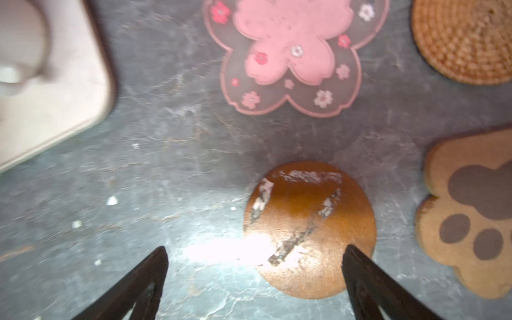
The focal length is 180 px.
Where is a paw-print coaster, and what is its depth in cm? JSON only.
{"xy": [464, 217], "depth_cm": 14.1}
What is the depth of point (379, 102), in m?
0.152
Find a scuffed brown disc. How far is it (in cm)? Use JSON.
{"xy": [315, 217], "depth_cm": 14.4}
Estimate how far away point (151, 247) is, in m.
0.179
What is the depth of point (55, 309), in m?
0.193
